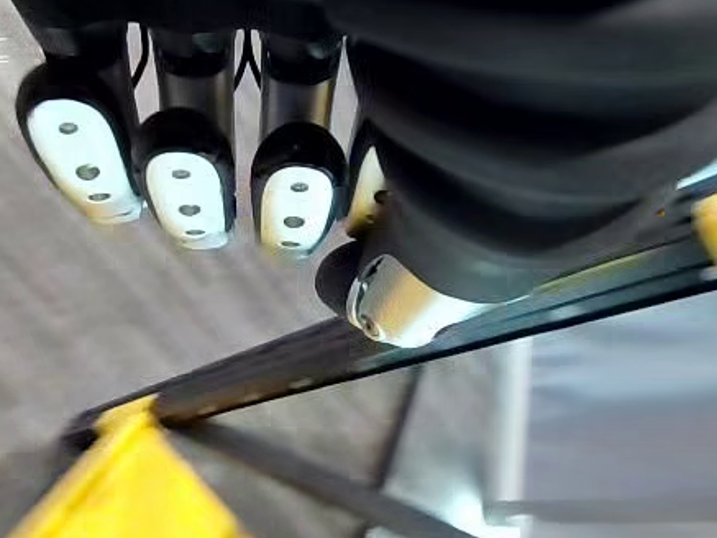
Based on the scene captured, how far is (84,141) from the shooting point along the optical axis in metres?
0.095

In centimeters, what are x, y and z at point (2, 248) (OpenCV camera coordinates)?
(-48.0, -2.7, 62.3)

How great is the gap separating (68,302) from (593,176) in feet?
2.502

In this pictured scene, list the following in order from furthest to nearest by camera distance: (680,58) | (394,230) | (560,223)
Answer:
1. (394,230)
2. (560,223)
3. (680,58)

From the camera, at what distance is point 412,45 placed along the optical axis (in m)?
0.059

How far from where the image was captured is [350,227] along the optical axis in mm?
118

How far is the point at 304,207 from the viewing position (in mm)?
106

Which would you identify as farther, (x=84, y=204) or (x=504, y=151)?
(x=84, y=204)

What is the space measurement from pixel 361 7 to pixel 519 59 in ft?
0.064

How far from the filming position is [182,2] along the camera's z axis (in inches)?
2.92

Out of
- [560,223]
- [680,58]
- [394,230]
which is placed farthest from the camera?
[394,230]

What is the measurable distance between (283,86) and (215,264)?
0.802m

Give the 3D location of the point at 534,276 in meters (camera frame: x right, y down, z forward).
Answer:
(0.028, 0.001, 0.083)

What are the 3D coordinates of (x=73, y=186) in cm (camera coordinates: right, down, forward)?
(-6.4, -1.9, 10.5)

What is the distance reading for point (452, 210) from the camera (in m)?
0.074

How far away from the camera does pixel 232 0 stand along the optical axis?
74 millimetres

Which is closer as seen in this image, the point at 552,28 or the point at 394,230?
the point at 552,28

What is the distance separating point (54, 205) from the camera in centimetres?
69.0

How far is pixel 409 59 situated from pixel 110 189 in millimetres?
79

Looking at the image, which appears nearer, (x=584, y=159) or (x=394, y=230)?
(x=584, y=159)

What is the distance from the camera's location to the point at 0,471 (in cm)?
55.3
